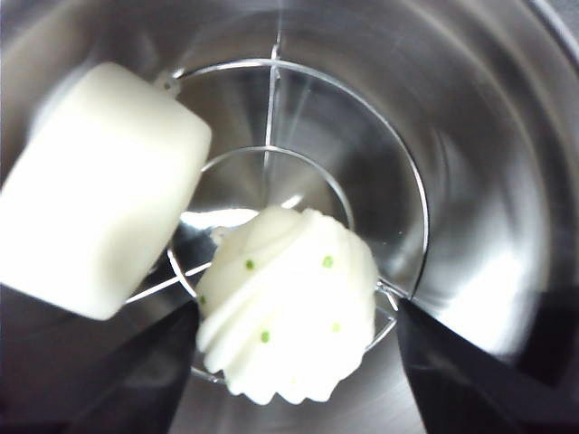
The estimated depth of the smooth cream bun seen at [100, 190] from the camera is 8.9 centimetres.
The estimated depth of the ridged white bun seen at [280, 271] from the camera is 10.0 centimetres.
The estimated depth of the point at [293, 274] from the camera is 10.1 centimetres.
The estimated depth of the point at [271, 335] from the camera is 10.2 centimetres.
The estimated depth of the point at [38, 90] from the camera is 11.0 centimetres.
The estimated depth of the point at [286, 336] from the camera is 10.2 centimetres.
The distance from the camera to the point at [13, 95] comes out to 10.4 centimetres.
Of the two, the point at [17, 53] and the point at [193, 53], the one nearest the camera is the point at [17, 53].
